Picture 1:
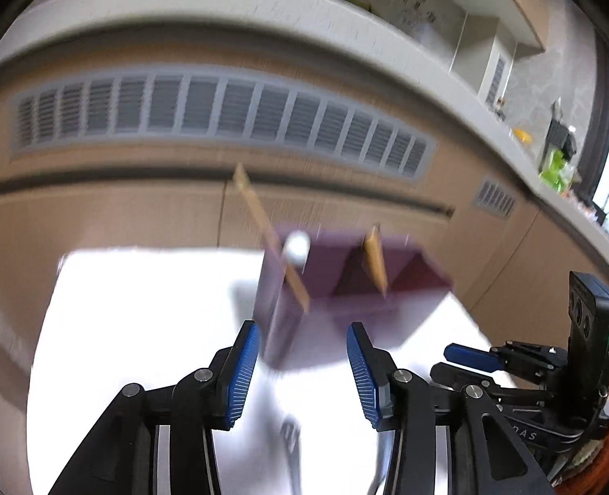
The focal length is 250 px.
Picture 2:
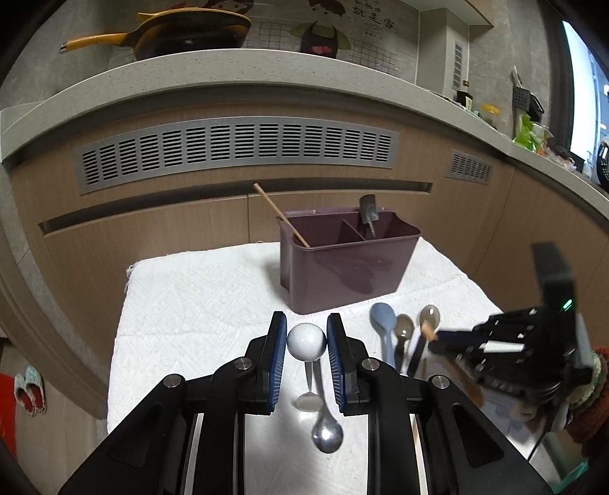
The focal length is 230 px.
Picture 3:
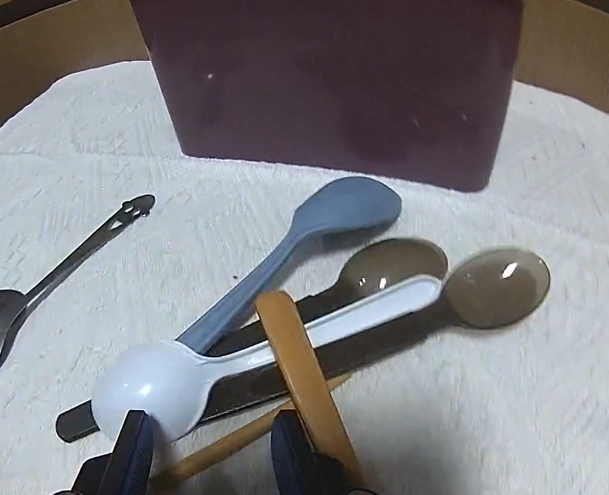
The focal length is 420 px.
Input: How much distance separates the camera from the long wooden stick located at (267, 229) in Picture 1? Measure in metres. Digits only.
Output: 0.20
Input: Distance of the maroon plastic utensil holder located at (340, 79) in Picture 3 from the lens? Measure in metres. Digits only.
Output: 0.18
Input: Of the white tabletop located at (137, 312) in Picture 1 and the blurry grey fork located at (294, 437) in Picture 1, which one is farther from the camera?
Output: white tabletop
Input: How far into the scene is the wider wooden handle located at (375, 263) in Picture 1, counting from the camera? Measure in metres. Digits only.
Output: 0.23
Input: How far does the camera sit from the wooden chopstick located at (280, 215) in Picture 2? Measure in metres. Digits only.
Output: 0.28
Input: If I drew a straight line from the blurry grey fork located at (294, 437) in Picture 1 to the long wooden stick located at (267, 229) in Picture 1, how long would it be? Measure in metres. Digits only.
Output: 0.17
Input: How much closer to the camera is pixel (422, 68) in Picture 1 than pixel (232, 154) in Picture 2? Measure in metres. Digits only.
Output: 0.10
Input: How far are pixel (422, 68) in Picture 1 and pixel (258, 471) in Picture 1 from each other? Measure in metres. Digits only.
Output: 0.44
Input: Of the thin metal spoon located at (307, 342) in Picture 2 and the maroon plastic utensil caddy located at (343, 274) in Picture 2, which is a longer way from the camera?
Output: maroon plastic utensil caddy
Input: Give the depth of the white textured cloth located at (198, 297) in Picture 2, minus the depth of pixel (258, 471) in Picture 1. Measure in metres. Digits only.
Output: 0.17
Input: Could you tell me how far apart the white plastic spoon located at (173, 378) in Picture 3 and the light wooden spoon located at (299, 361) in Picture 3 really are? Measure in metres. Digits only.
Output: 0.04
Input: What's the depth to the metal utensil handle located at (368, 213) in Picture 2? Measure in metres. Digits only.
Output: 0.33
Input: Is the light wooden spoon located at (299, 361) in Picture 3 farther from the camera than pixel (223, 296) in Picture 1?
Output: no
